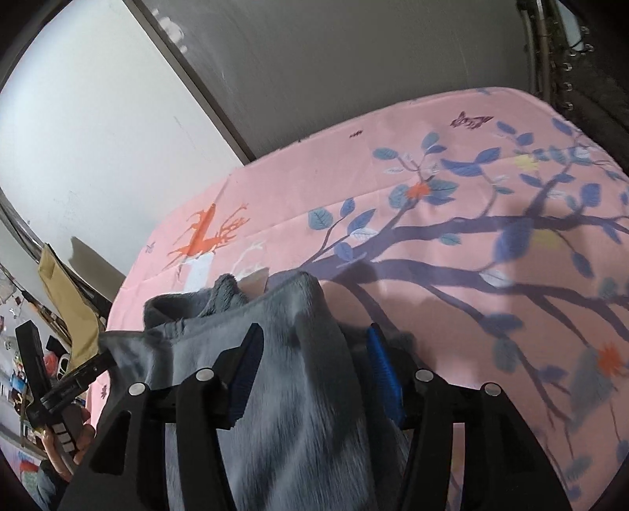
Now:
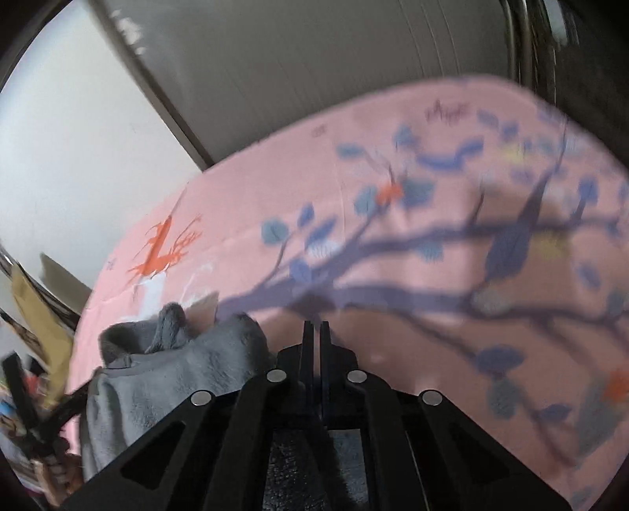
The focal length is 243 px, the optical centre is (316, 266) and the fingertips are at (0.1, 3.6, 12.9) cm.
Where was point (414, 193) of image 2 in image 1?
[439, 191]
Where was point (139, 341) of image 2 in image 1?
[187, 309]
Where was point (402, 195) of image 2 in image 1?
[429, 192]
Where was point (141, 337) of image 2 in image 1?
[189, 306]
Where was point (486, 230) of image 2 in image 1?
[497, 222]
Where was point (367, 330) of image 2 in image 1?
[397, 297]
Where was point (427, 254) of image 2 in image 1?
[447, 240]
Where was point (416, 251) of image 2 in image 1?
[439, 237]
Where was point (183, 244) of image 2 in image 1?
[230, 229]
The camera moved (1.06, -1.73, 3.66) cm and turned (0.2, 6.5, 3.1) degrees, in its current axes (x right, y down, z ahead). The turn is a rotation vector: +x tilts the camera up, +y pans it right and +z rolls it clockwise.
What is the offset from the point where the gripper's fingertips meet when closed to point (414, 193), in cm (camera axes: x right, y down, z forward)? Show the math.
In image 1: (439, 191)
Lens distortion: too large to triangulate
Depth by eye: about 17.9 cm
Right of the camera: about 7.9 cm
Down from the camera: about -5.9 cm
Offset = (right, down, depth) - fingertips = (7.9, -5.9, 17.9) - (0.1, 3.6, 12.9) = (7.8, -9.5, 5.0) cm
Is that point where the fingertips would close? no
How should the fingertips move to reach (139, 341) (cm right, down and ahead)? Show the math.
In image 1: (187, 309)
Lens distortion: too large to triangulate
Depth by eye: about 19.5 cm
Right of the camera: about -18.5 cm
Down from the camera: about 7.9 cm
Offset = (right, down, depth) - fingertips = (-18.5, 7.9, 19.5) - (0.1, 3.6, 12.9) = (-18.6, 4.3, 6.6) cm
Is that point where the fingertips would close? no
